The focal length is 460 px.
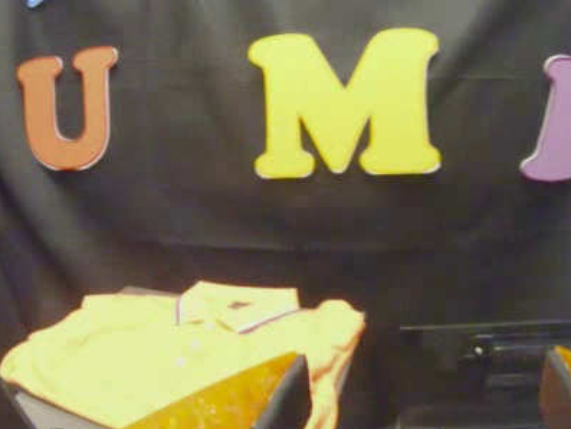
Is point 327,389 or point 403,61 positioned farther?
point 403,61

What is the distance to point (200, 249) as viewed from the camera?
972mm

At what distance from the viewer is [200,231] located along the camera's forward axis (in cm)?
95.6

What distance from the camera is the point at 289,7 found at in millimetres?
794

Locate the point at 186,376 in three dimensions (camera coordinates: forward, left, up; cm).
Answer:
(41.1, 10.5, -17.3)

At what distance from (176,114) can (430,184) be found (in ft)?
1.727

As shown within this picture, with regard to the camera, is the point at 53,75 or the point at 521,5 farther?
the point at 53,75

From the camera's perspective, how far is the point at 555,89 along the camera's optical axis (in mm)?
724

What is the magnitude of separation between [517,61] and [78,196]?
98.6 centimetres

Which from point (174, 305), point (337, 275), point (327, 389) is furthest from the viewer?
point (337, 275)

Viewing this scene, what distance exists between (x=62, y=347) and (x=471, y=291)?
2.455 ft

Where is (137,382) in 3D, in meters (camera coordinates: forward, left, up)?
(0.399, 0.154, -0.179)

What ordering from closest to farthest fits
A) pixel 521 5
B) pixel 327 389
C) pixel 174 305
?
1. pixel 327 389
2. pixel 174 305
3. pixel 521 5

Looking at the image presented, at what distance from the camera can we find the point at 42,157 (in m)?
0.979

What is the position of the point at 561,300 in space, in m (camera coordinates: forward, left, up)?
(0.820, -0.552, -0.218)

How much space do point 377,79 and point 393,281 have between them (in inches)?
17.55

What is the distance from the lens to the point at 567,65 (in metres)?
0.704

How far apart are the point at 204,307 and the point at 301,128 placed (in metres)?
0.462

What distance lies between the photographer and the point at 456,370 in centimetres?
54.1

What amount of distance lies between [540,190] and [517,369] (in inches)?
17.32

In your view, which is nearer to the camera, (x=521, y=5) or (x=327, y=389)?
(x=327, y=389)

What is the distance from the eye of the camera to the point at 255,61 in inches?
32.88

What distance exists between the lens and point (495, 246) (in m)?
0.832
